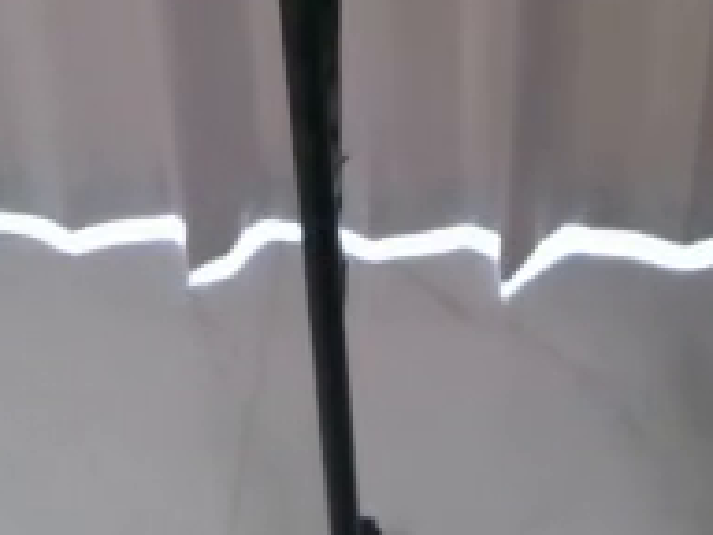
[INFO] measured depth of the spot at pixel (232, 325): 153 cm.
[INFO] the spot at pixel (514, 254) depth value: 161 cm.
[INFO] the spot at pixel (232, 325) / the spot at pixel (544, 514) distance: 45 cm.
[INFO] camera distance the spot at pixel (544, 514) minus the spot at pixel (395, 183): -29 cm.
